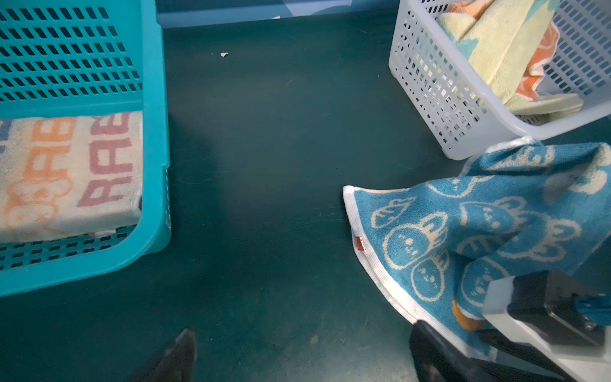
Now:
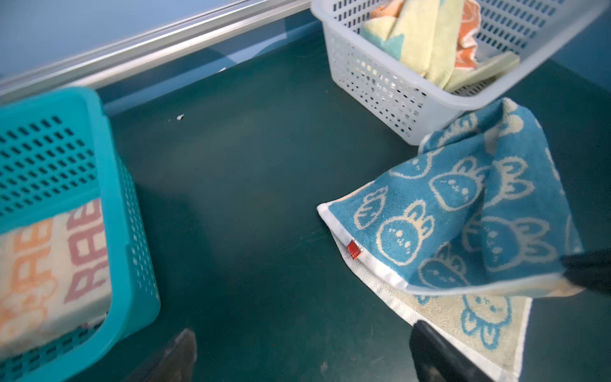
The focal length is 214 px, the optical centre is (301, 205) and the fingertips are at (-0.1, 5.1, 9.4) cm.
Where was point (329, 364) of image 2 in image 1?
[320, 338]
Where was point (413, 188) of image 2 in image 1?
[440, 202]
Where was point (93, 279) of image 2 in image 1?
[110, 192]
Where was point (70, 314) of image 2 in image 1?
[82, 219]
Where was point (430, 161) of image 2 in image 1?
[472, 186]
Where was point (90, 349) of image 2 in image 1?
[112, 256]
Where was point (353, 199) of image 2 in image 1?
[380, 197]
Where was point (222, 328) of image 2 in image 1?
[226, 277]
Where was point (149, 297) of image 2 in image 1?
[164, 226]
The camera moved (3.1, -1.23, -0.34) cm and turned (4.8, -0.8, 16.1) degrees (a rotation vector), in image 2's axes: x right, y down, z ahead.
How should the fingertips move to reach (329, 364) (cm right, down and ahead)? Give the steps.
In image 1: (320, 338)
Lens distortion: small, but non-square pixels can throw off triangulation
Depth by eye ≈ 21.0 cm
Right of the camera ≈ 2.8 cm
Down from the camera ≈ 14.5 cm
Offset = (right, down, depth) − fingertips = (2.8, 14.5, 21.0) − (-0.1, 5.1, 9.4) = (2.9, 9.4, 11.6) cm
Would the fingertips close on that exact spot? no
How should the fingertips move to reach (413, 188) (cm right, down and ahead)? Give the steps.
In image 1: (440, 202)
Lens distortion: small
With the camera's turn undone = (440, 202) rotated by (-4.8, 0.8, -16.1) degrees = (440, 181)
Disparity in x = 440 − 413 = 27 px
Pixels from centre = 440 − 301 = 139 px
Depth = (focal length × move right − pixels from centre × move ahead) / disparity = (214 × 3.1 − 139 × (-0.34)) / 27 = (663.4 − (-47.26)) / 27 = 710.66 / 27 = 26.3 cm
Right of the camera ≈ 13.9 cm
Down from the camera ≈ -2.0 cm
Offset = (right, down, depth) − fingertips = (13.9, -2.0, 26.3) − (-0.1, 5.1, 9.4) = (14.0, -7.1, 16.9) cm
Would the fingertips close on that exact spot? no
